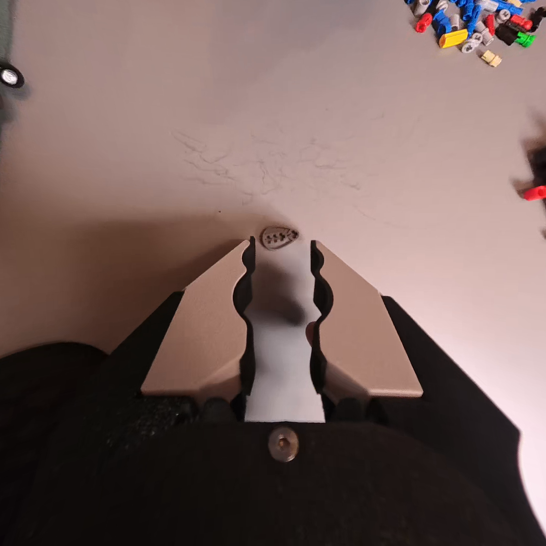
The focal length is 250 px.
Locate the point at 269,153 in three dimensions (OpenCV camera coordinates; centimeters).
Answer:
(-0.2, -8.0, 16.8)

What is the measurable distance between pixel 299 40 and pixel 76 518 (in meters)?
0.24

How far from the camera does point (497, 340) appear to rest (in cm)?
15.8

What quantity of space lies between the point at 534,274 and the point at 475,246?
0.04 m

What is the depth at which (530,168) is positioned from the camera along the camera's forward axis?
16.4 cm

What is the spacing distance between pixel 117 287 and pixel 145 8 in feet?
0.63

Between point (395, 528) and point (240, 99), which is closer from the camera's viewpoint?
point (395, 528)

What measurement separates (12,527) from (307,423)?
18.5 centimetres

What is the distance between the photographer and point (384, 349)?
72 millimetres

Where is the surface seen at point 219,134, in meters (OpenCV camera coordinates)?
(-0.035, -0.092, 0.169)

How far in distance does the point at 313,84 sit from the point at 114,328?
205 mm

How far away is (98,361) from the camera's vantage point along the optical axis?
152 millimetres

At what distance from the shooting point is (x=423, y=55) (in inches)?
6.67

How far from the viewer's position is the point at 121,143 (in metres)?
0.17

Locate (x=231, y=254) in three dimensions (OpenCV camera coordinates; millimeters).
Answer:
(-19, -8, 117)

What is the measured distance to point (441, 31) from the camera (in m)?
0.17

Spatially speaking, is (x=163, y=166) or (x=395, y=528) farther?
(x=163, y=166)

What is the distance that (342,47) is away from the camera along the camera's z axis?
0.560 feet

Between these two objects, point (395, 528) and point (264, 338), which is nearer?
point (395, 528)

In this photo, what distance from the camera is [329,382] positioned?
73 millimetres

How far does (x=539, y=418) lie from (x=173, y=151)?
28.9 centimetres
